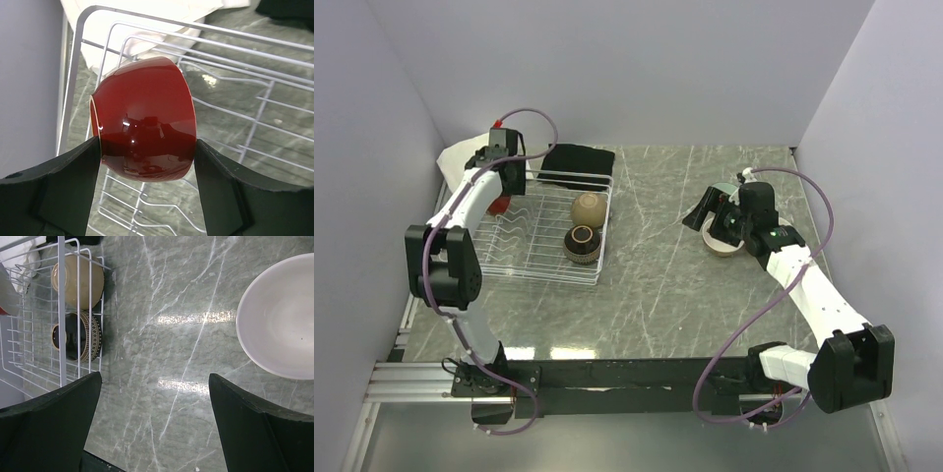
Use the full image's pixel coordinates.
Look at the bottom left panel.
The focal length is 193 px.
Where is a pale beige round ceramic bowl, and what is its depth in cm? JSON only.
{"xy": [282, 320], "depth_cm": 23.7}
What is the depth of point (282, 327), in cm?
23.7
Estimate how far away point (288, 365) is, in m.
0.196
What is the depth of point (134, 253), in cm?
35.4
